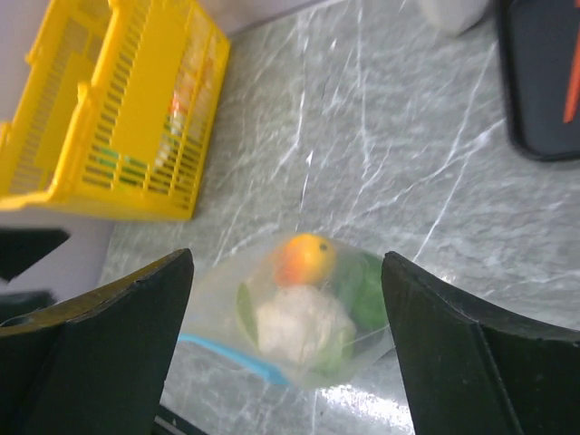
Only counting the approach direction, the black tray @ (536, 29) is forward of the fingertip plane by 33.5 cm.
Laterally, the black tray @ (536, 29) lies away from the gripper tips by 27.2 cm right.
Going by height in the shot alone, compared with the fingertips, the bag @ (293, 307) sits lower.
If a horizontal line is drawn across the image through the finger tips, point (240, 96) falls above it.
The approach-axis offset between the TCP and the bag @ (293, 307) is 7.7 cm.
